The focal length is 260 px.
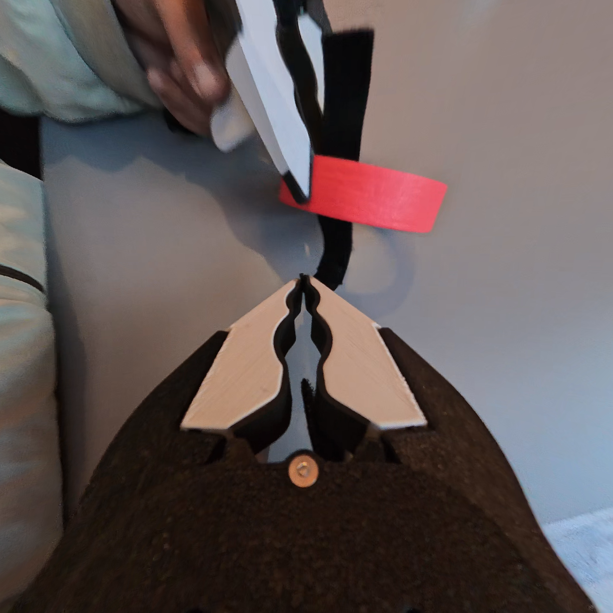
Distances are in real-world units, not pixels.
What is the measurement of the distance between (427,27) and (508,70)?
8.8 cm

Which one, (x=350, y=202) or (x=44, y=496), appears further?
(x=44, y=496)

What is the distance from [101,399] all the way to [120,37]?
238 mm

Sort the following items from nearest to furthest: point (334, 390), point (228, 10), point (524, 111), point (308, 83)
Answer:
1. point (334, 390)
2. point (228, 10)
3. point (308, 83)
4. point (524, 111)

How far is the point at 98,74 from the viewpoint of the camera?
19.0 centimetres

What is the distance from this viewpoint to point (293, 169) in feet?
0.394

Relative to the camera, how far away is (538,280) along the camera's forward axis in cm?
19.3

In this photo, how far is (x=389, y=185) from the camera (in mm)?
117

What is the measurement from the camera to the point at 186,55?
12.5cm

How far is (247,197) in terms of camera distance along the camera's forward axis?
0.217m

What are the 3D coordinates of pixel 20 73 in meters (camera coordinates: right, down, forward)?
(-0.215, -0.175, 0.193)

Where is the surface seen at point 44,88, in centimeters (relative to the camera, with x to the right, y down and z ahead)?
(-19.4, -16.2, 19.1)

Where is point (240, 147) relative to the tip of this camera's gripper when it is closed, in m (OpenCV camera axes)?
(-0.057, -0.126, 0.075)

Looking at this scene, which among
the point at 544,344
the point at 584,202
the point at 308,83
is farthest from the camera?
the point at 584,202

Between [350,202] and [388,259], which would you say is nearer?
[350,202]

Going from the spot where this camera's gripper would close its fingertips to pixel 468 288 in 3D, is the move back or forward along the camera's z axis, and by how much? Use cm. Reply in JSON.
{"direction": "forward", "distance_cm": 4.1}

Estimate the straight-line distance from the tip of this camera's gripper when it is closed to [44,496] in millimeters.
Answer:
201

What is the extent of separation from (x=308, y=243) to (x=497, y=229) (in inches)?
5.87

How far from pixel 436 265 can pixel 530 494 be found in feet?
0.524

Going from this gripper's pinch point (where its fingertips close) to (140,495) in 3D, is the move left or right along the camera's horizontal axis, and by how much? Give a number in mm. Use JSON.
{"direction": "left", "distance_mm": 32}

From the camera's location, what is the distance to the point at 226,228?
212 mm

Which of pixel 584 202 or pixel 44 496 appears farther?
pixel 584 202

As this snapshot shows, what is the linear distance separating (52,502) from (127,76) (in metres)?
0.288

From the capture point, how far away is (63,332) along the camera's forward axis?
0.648 ft

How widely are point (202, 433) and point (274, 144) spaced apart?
0.390ft

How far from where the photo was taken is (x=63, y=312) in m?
0.201

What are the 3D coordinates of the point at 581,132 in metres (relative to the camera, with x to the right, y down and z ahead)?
(0.233, -0.147, 0.218)
